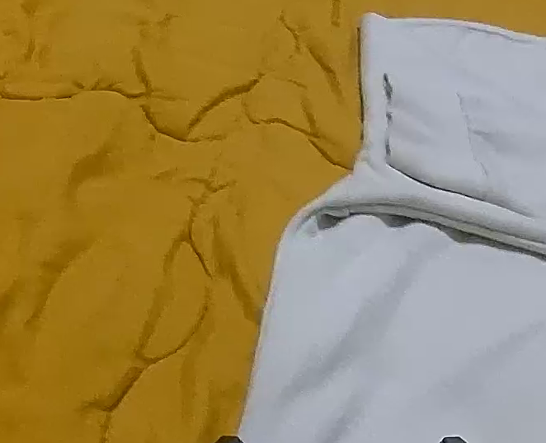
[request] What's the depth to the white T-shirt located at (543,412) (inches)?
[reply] Approx. 8.9in
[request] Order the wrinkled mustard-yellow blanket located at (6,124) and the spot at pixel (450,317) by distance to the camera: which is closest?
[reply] The spot at pixel (450,317)
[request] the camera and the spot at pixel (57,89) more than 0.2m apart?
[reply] Yes
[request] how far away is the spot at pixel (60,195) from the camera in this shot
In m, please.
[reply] Approx. 0.276m
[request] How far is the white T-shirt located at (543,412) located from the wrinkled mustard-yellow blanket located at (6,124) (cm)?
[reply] Approx. 29.9cm
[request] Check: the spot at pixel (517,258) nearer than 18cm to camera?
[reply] No
